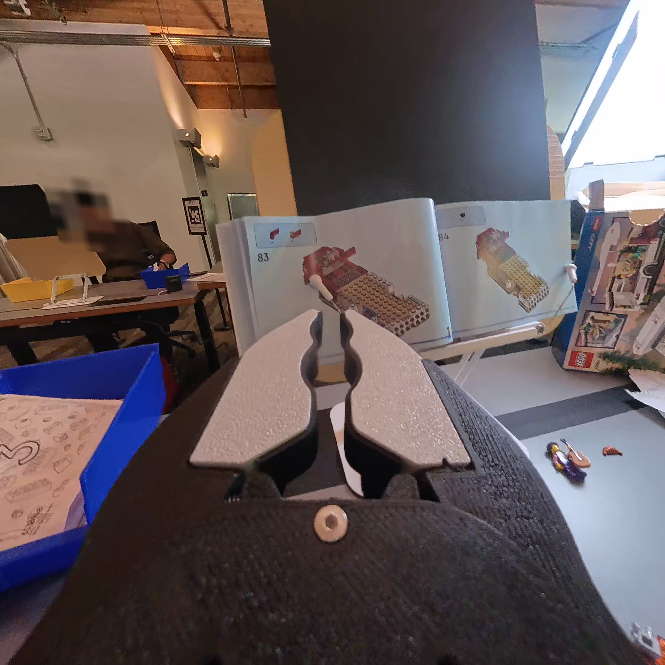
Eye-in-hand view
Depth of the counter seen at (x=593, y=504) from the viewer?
11 inches
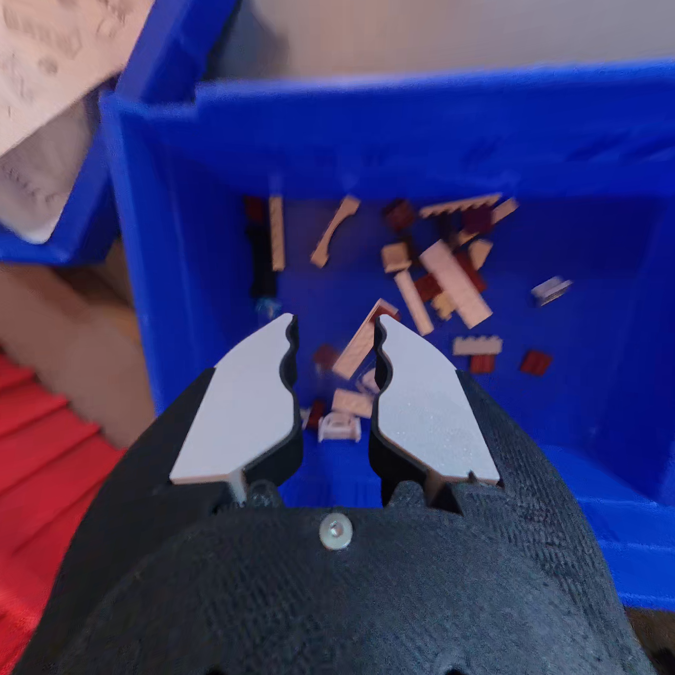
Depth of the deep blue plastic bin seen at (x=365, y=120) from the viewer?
4 inches
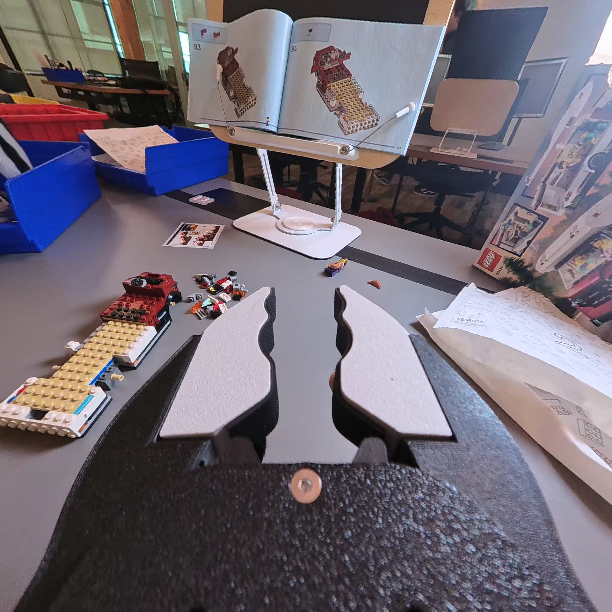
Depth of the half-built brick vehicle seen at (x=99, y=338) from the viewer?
10 inches
